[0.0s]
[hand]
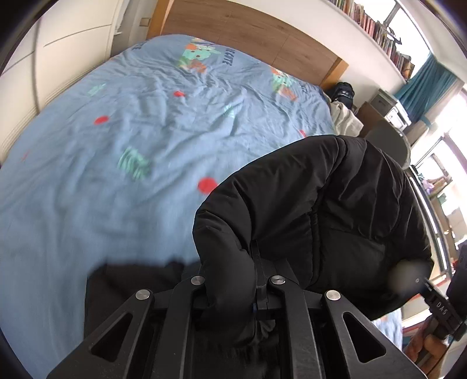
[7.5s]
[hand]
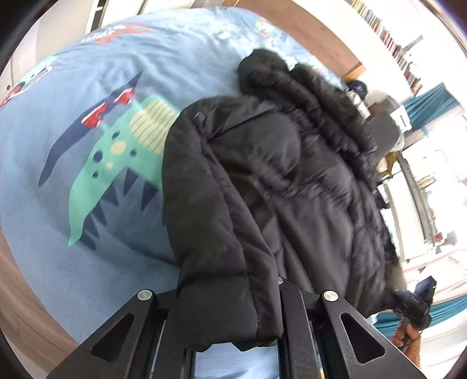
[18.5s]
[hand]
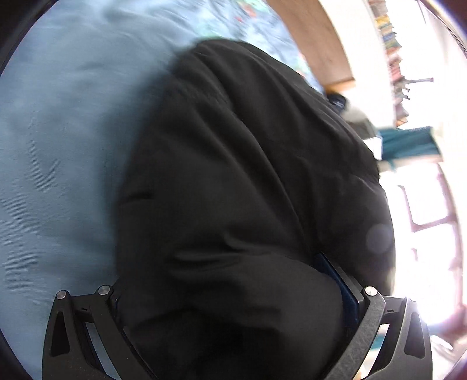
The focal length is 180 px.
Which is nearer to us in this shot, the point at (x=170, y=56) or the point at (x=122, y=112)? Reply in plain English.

When the point at (x=170, y=56) and the point at (x=122, y=112) are compared by distance to the camera, the closer is the point at (x=122, y=112).

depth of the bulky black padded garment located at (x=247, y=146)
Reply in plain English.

The distance from the camera to the bulky black padded garment located at (x=247, y=146) comes out to 9.6 cm.

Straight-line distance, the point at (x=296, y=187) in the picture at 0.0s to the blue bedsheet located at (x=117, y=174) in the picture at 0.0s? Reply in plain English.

The point at (x=296, y=187) in the picture at 0.0s and the blue bedsheet located at (x=117, y=174) in the picture at 0.0s are 32.9 cm apart.

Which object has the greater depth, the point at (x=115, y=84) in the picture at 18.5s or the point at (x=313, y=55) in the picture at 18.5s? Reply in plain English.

Between the point at (x=115, y=84) in the picture at 18.5s and the point at (x=313, y=55) in the picture at 18.5s, the more distant from the lens is the point at (x=313, y=55) in the picture at 18.5s.

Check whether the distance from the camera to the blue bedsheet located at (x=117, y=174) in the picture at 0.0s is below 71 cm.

Yes.

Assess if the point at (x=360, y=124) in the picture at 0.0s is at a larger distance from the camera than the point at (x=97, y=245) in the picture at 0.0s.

Yes.

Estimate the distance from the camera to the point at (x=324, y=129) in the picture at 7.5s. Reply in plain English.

Looking through the camera, the point at (x=324, y=129) in the picture at 7.5s is about 31.4 cm away.

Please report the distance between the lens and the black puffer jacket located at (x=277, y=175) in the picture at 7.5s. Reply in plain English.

Measured from the camera, the black puffer jacket located at (x=277, y=175) in the picture at 7.5s is 19.4 cm away.

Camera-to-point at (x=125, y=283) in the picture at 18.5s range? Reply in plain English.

The distance from the camera to the point at (x=125, y=283) in the picture at 18.5s is 6.8 cm.

